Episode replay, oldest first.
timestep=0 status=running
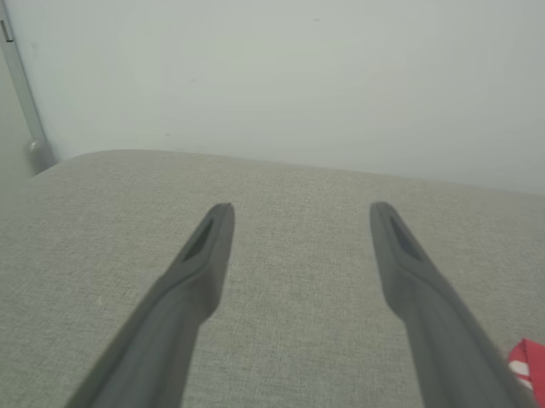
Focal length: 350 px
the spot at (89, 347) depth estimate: 22.3 cm
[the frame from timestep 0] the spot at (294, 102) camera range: 59.8 cm
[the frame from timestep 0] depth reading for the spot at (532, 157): 54.3 cm
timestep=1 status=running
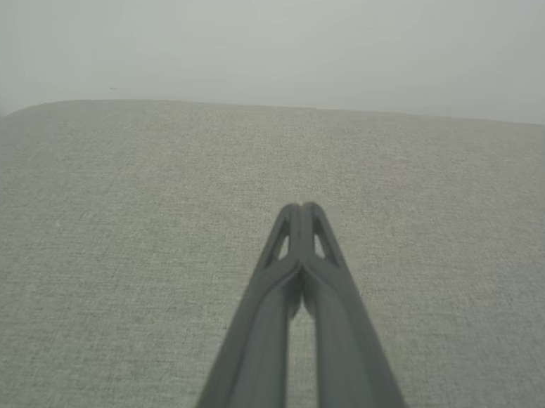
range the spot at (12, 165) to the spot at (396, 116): 42.1 cm
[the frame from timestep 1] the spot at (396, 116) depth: 43.7 cm
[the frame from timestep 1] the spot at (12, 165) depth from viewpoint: 33.2 cm
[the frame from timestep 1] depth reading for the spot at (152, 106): 45.5 cm
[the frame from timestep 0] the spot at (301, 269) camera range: 27.4 cm
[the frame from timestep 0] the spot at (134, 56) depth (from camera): 62.6 cm
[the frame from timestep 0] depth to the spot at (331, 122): 59.9 cm
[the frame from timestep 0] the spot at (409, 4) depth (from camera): 47.3 cm
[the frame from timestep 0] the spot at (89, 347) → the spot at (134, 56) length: 55.1 cm
